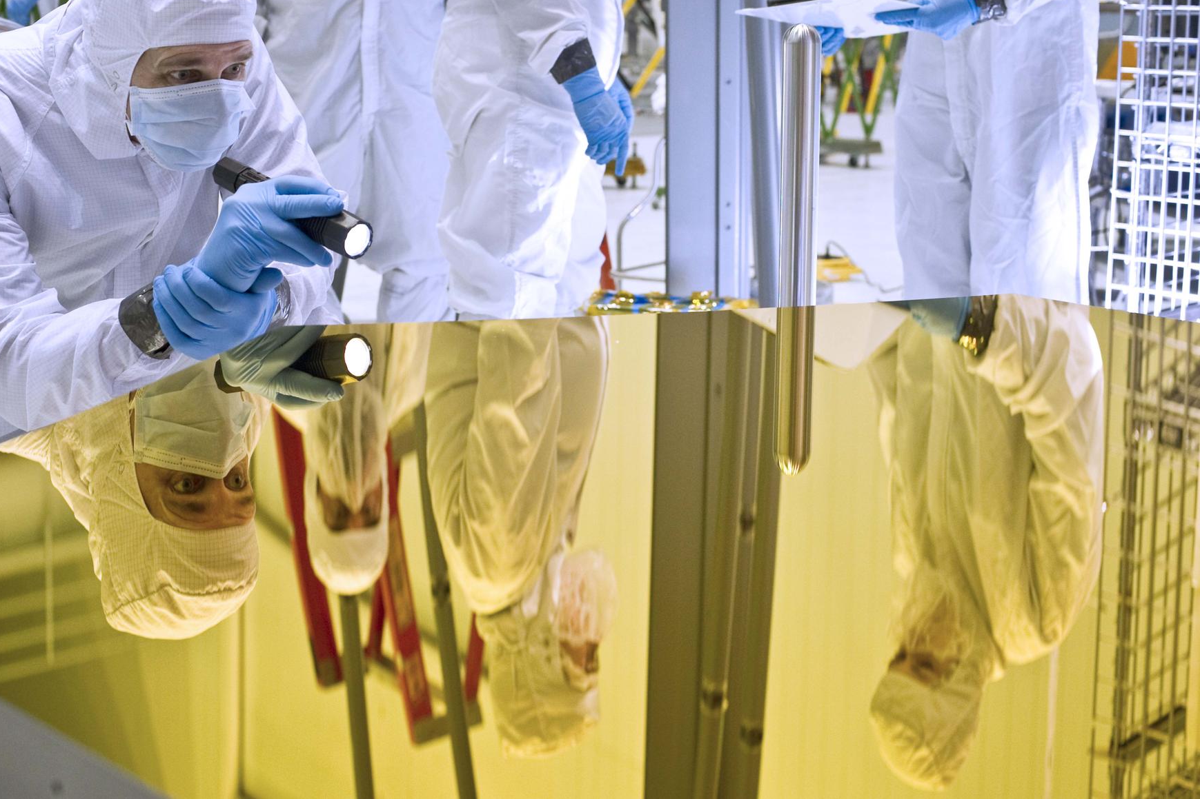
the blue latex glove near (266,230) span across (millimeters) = 114
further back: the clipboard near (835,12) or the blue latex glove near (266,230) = clipboard
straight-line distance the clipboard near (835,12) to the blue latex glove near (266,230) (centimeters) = 84
